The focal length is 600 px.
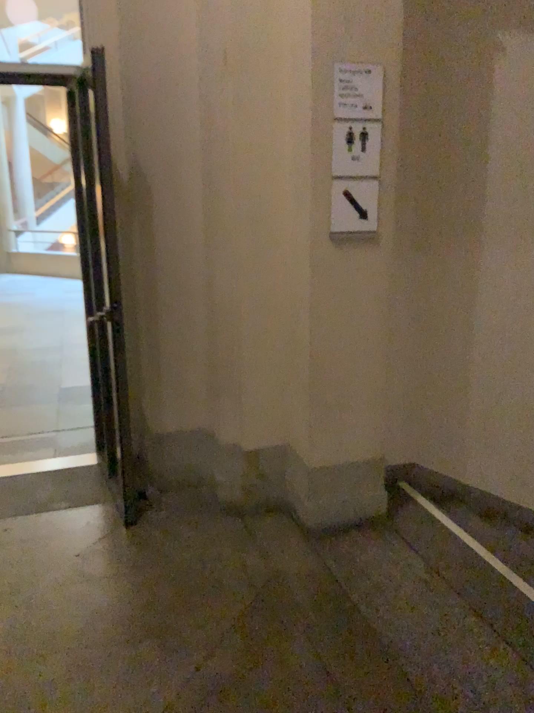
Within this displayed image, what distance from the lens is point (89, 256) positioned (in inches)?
101

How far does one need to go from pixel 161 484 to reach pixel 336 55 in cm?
226

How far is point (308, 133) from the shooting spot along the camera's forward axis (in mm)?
2379

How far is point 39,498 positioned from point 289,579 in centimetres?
147

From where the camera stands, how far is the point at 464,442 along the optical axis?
3.44m

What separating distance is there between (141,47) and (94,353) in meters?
1.42

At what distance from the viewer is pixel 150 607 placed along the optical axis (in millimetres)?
2301

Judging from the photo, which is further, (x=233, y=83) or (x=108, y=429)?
(x=108, y=429)

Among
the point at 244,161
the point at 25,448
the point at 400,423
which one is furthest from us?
the point at 25,448

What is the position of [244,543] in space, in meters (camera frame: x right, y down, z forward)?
(-0.11, 0.86, 2.73)

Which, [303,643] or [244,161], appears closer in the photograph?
[303,643]

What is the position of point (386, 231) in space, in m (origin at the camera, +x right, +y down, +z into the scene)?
(0.57, -0.60, 2.89)

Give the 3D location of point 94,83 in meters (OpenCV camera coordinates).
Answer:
(-0.70, -1.09, 2.40)

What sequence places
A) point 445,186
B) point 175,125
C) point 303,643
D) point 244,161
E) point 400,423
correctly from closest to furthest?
1. point 303,643
2. point 244,161
3. point 175,125
4. point 445,186
5. point 400,423

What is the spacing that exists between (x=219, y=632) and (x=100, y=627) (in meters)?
0.45

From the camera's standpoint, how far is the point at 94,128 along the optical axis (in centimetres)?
243

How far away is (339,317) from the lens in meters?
2.59

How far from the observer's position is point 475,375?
336 cm

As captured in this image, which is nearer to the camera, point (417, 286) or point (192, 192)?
point (192, 192)

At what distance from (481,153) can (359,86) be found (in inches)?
38.2

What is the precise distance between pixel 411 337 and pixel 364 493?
2.85ft

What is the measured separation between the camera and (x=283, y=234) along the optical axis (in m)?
2.70

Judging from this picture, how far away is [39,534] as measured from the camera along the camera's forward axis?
2.80 metres
